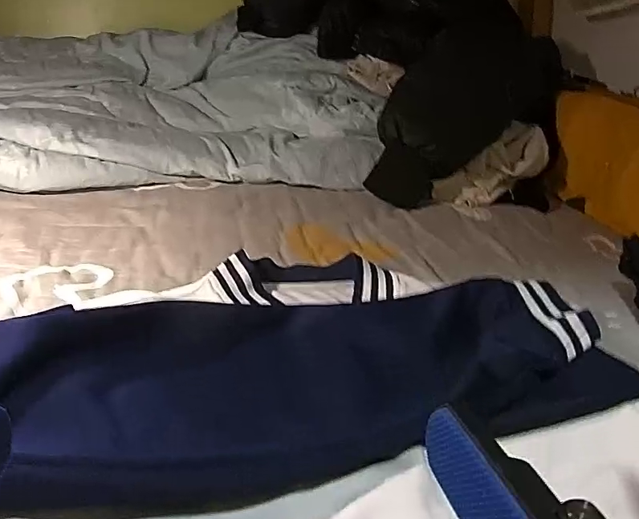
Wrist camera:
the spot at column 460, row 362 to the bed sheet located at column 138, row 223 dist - 43.7 cm
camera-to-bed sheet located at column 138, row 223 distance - 61.1 cm
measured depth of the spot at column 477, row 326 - 42.5 cm
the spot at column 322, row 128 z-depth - 86.4 cm
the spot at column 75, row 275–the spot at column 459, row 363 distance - 38.7 cm
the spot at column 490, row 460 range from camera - 8.8 cm
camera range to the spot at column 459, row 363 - 38.3 cm
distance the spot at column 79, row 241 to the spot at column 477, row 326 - 45.6 cm
